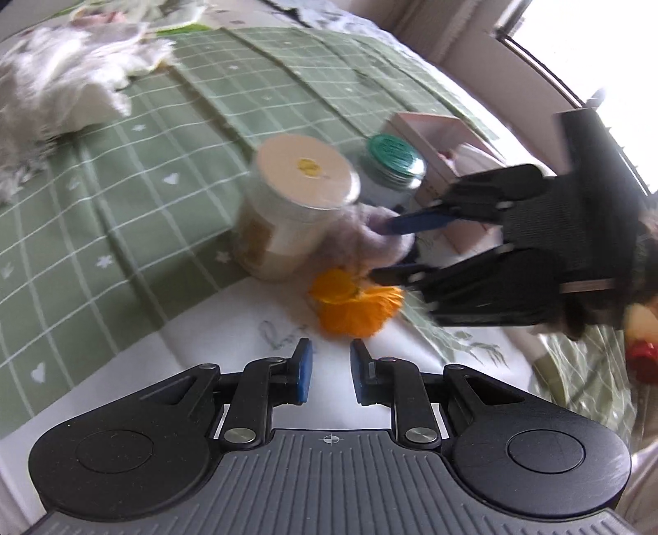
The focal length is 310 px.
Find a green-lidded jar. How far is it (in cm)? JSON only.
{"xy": [391, 168], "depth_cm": 27.3}
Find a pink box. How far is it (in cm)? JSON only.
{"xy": [412, 129], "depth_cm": 34.7}
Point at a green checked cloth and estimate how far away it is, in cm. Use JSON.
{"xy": [115, 242], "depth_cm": 20.5}
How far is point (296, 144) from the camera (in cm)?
19.9
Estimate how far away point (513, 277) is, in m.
0.15
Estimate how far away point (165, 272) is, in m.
0.21
